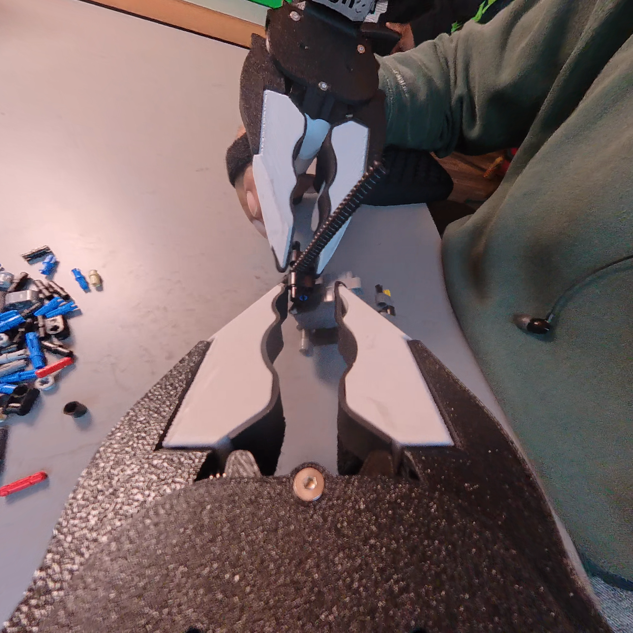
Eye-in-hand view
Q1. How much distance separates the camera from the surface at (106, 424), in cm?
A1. 14.6 centimeters

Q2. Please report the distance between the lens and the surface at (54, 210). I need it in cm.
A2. 20.8 centimeters

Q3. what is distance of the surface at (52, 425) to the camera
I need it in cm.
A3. 14.0 centimeters

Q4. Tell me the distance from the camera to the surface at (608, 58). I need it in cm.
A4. 21.2 centimeters

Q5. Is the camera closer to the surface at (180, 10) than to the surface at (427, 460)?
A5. no

